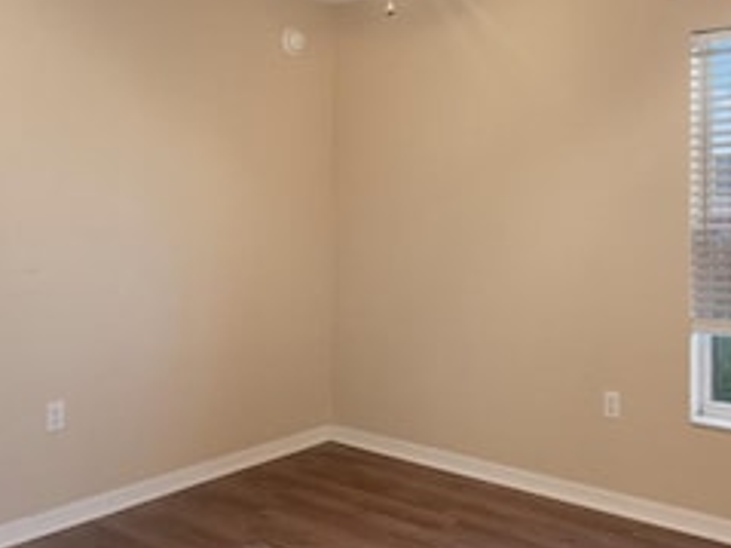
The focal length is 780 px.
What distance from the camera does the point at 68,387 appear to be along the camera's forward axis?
362cm

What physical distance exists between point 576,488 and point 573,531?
1.13 ft

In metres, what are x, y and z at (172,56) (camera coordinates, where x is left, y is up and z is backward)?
(0.90, 1.06, -3.84)

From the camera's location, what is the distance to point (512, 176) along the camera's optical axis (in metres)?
3.78

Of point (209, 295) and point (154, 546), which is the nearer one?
point (154, 546)

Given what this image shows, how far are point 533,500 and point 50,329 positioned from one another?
228cm

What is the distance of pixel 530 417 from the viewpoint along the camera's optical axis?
3.80 meters

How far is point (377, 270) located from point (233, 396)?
1.01 metres

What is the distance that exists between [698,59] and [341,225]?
2.26 metres

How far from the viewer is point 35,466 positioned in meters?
3.54

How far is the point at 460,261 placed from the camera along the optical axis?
406 cm

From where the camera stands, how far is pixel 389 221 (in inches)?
172

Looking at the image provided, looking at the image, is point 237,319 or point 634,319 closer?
point 634,319

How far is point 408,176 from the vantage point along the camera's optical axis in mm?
4241

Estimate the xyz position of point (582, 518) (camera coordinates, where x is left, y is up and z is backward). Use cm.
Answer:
(-98, -107, -345)

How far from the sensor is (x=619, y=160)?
3373 mm

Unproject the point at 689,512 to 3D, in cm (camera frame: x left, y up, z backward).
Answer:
(-140, -100, -326)

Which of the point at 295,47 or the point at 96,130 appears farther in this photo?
the point at 295,47

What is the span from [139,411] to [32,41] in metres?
1.70

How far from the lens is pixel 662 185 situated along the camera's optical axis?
3243 millimetres

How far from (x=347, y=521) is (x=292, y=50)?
248cm
